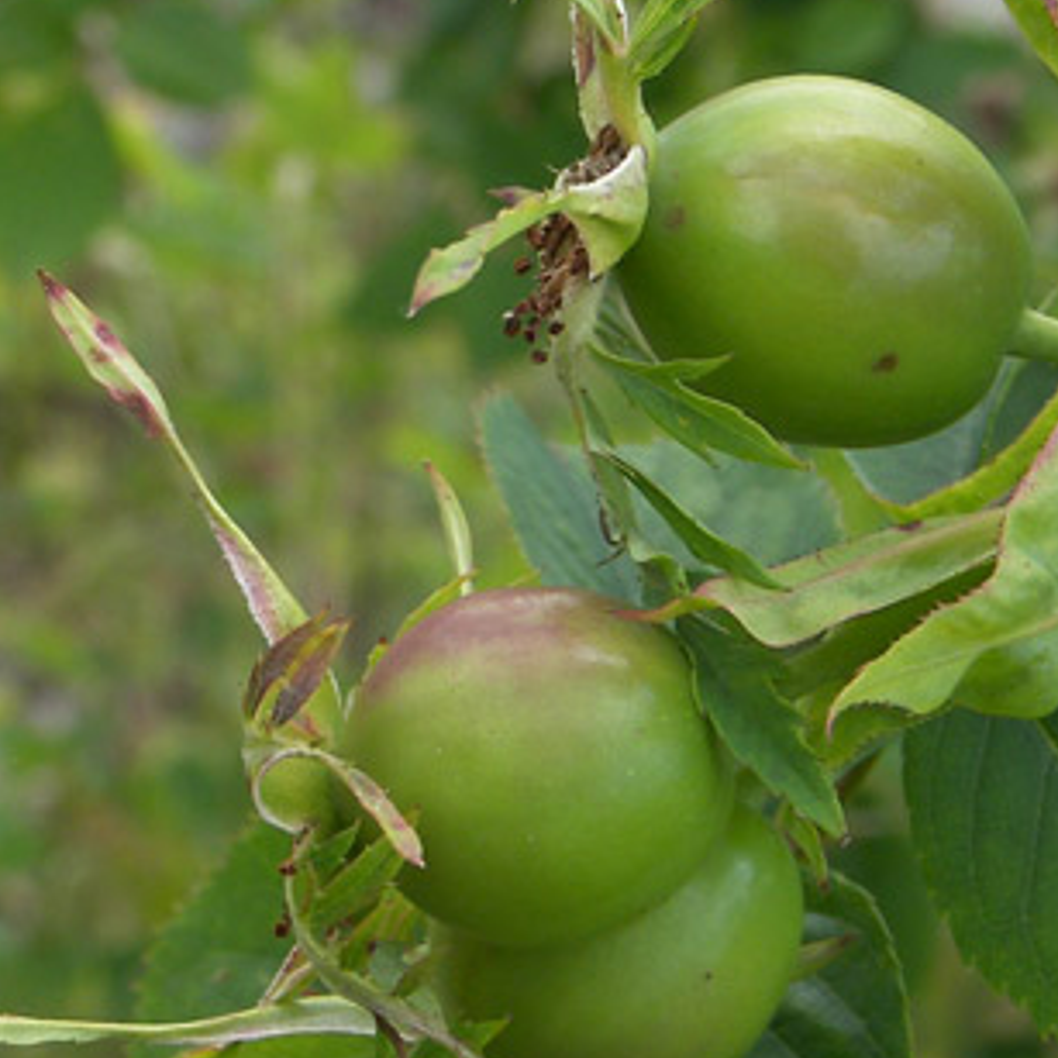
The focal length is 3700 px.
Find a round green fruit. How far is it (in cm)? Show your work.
Position in the image: (828, 260)
Opposite edges: (649, 177), (1008, 339)
Apparent size = √((1008 - 649)² + (339 - 177)²) = 394 px
Real size ≈ 1.8 cm
Depth = focal length × real size / apparent size = 3700 × 1.8 / 394 = 16.9 cm
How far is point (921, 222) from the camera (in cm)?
16.7
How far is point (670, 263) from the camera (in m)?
0.17
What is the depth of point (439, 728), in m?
0.16
